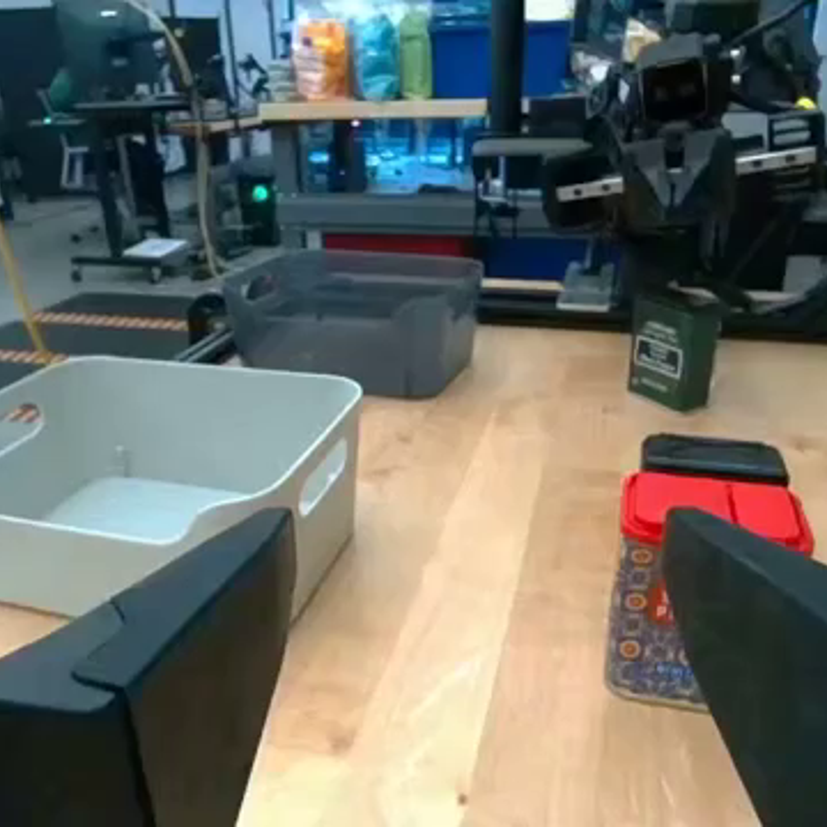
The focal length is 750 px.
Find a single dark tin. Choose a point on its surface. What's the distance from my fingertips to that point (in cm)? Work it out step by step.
Where the fingertips would meet: pixel (475, 550), depth ≈ 11.0 cm
Single dark tin: pixel (671, 345), depth ≈ 53.5 cm
Ahead = object depth - fingertip depth = 53.5 - 11.0 = 42.5 cm
Right of the fingertips ≈ 18.1 cm
Down from the fingertips ≈ -7.3 cm
Straight-line distance = √(ahead² + right² + down²) = √(42.5² + 18.1² + (-7.3)²) = 46.8 cm
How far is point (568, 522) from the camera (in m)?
0.414
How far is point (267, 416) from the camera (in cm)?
42.2
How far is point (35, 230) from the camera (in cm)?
567.6
